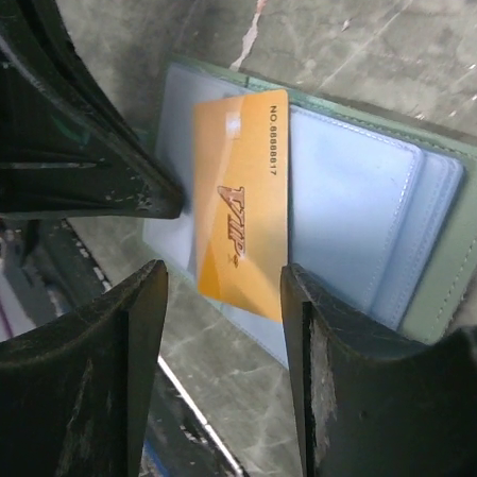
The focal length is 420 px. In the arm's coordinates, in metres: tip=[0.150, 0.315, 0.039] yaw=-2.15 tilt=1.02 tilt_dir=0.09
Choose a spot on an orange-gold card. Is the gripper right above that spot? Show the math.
Orange-gold card: at (242, 131)
Going straight down, the gripper lands at: (262, 258)
Gap right in the picture: about -0.010 m
Gap up in the picture: about 0.048 m
Picture right, in the arm's axes = (cos(yaw), sin(yaw)) = (cos(-2.15), sin(-2.15)) = (-0.547, -0.837)
Picture up, in the arm's axes = (-sin(yaw), cos(yaw)) = (0.837, -0.547)
Move = gap right * picture right + gap up * picture up = -0.010 * (-0.547, -0.837) + 0.048 * (0.837, -0.547) = (0.046, -0.018) m
Target = tip + move = (0.150, 0.315) + (0.046, -0.018) = (0.196, 0.297) m
Length of the move = sqrt(0.046^2 + (-0.018)^2) = 0.049 m
Lined up (within 0.02 m)? 0.049 >= 0.02, so no
